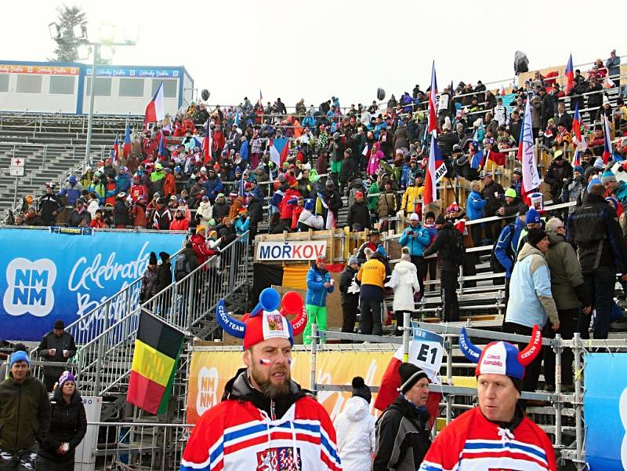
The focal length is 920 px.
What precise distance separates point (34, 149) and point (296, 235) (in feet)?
80.4

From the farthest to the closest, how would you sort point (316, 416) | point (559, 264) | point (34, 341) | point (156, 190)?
point (156, 190) → point (34, 341) → point (559, 264) → point (316, 416)

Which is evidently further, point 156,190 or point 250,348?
point 156,190

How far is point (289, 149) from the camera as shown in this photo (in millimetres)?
28266

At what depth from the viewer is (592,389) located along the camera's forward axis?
833cm

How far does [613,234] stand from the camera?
9.47 m

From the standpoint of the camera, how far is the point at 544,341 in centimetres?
858

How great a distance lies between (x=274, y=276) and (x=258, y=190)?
459 cm

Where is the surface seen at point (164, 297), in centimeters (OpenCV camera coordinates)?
(-301, 126, 1864)

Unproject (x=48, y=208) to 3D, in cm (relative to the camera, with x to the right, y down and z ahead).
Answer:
(-687, -70, 2381)

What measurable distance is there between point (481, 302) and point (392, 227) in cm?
402

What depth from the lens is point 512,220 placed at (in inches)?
596

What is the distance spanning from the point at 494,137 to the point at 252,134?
9.53 meters

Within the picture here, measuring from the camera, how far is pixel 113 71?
2213 inches

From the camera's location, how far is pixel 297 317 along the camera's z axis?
6.20m

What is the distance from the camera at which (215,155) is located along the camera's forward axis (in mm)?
29109

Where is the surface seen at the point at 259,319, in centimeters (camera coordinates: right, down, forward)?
(-26, 40, 437)

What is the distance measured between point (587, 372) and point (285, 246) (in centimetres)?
1152

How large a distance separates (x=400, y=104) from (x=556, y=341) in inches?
873

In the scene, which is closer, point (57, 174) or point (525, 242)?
point (525, 242)

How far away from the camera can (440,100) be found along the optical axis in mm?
26672

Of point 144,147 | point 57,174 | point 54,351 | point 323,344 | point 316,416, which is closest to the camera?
point 316,416

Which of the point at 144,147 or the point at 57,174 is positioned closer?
the point at 144,147
